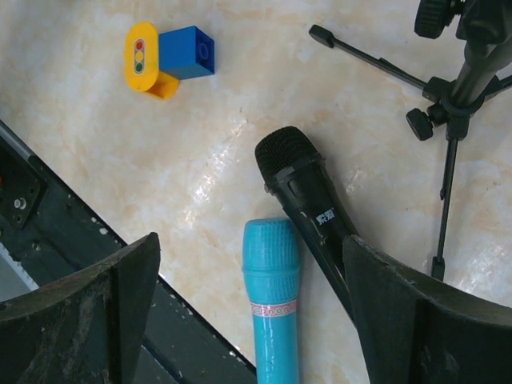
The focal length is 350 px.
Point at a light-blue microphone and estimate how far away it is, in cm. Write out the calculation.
Position in the image: (270, 244)
Edge pixels: (250, 301), (296, 301)
Size in pixels = 296 − 250 = 46 px
True size ≈ 3.4 cm
Distance = focal length × true size ÷ size in pixels = 350 × 3.4 ÷ 46 = 25.9 cm
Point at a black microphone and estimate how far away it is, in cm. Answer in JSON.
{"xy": [289, 159], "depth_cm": 24.1}
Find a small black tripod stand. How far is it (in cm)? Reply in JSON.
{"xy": [501, 23], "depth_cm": 7.5}
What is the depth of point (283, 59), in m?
0.291
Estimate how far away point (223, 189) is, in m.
0.313
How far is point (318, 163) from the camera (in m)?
0.243
